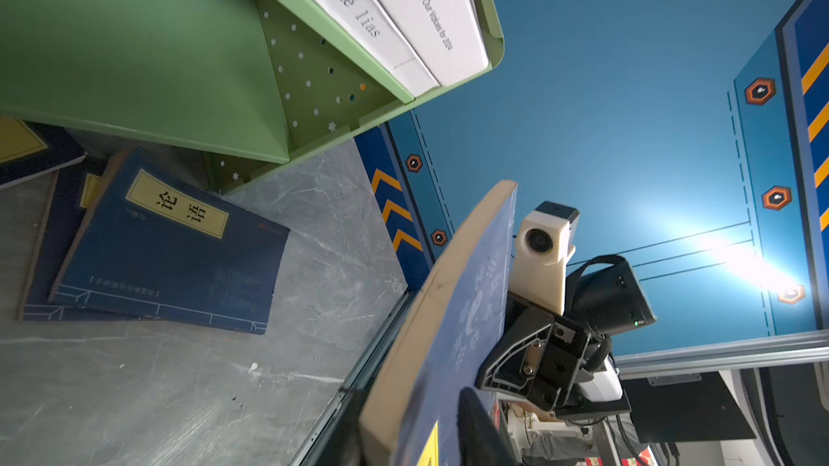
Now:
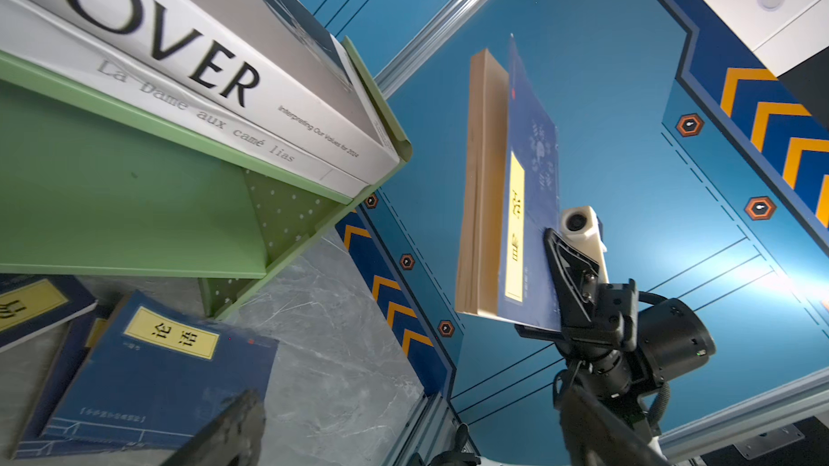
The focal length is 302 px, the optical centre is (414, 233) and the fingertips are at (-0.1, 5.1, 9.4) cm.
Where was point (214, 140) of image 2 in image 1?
out of view
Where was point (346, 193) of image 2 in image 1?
[411, 90]
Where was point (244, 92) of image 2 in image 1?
out of view
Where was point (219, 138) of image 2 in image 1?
out of view
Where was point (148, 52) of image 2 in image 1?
out of view
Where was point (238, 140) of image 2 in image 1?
out of view
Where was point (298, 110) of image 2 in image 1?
out of view
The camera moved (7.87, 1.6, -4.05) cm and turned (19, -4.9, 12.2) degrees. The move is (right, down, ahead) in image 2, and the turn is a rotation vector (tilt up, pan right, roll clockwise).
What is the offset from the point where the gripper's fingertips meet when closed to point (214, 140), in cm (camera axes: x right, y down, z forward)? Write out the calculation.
In image 1: out of view, so can't triangulate
Depth ≈ 20.5 cm
Right of the camera ≈ -13.6 cm
Down from the camera ≈ -5.9 cm
From the fingertips = (right, down, depth) − fingertips = (-13.6, -5.9, 20.5) − (-0.1, 5.1, 9.4) = (-13.5, -11.0, 11.1) cm
Between the fingers? no
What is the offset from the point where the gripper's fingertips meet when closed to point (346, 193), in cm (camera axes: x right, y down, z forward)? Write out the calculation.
In image 1: (411, 90)
Lens distortion: small
With the camera's turn undone = (411, 90) rotated by (-19, 4.9, -12.2) degrees = (419, 200)
Parallax in x = 419 − 346 = 73 px
Pixels from centre = 419 − 414 = 5 px
Depth = (focal length × move right − pixels from centre × move ahead) / parallax = (302 × 7.87 − 5 × (-4.05)) / 73 = (2376.74 − (-20.25)) / 73 = 2396.99 / 73 = 32.8 cm
Right of the camera ≈ -7.4 cm
Down from the camera ≈ -4.1 cm
From the fingertips = (right, down, depth) − fingertips = (-7.4, -4.1, 32.8) − (-0.1, 5.1, 9.4) = (-7.3, -9.2, 23.4) cm
Between the fingers? no
